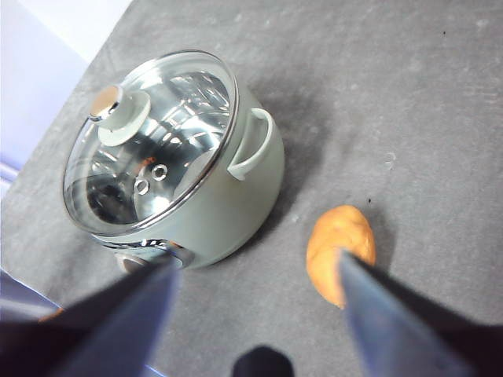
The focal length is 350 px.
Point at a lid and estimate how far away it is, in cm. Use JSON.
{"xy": [152, 137], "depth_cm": 48.2}
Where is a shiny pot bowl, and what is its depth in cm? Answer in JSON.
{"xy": [174, 172], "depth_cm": 50.2}
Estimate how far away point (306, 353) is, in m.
0.346
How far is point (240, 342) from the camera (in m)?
0.384
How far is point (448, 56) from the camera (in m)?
0.419
